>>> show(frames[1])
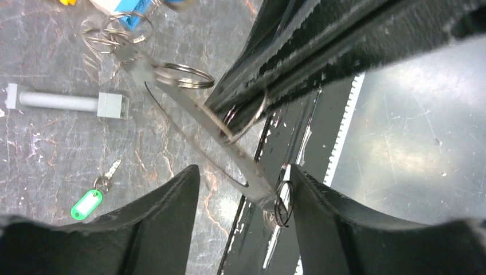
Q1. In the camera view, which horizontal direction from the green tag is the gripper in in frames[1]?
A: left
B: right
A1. B

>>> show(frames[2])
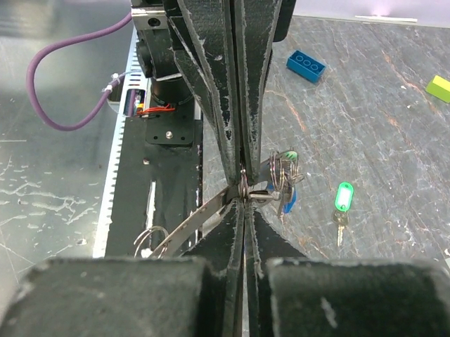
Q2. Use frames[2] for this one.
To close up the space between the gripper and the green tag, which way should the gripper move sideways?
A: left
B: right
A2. B

